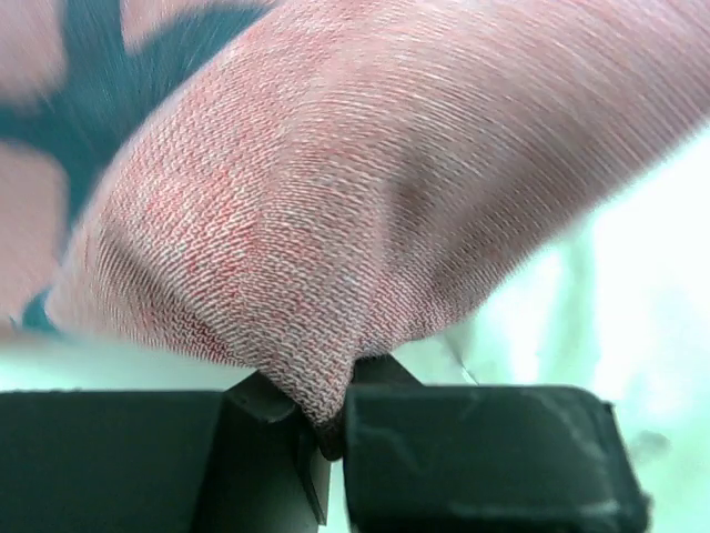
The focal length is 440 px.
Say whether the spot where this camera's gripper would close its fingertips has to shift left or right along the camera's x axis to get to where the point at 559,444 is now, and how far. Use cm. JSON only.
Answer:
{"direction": "right", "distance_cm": 2.1}

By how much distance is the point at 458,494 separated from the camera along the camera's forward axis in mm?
30

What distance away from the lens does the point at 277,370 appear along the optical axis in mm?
89

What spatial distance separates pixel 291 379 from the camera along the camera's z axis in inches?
3.48

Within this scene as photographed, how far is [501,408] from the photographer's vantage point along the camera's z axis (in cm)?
3.3

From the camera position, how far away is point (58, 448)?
32 mm

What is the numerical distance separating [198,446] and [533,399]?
30mm

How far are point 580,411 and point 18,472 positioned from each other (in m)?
0.042

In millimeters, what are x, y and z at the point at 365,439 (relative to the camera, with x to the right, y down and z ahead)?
(1, 14, 38)

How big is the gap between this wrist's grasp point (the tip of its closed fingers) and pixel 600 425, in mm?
120

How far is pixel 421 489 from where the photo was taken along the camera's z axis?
30mm

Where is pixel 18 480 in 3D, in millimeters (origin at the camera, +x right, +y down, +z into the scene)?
(-24, 15, 30)

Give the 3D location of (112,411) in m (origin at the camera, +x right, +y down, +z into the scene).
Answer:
(-0.019, 0.011, 0.034)

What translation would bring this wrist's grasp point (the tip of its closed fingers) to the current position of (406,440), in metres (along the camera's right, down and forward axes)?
(0.010, -0.004, -0.117)

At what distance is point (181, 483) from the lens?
36 millimetres

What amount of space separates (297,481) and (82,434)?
2.06 inches

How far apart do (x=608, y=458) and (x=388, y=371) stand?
61 mm

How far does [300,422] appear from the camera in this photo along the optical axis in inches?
3.05

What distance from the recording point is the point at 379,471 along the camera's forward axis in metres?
0.033

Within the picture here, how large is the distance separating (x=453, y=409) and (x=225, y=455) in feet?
0.087
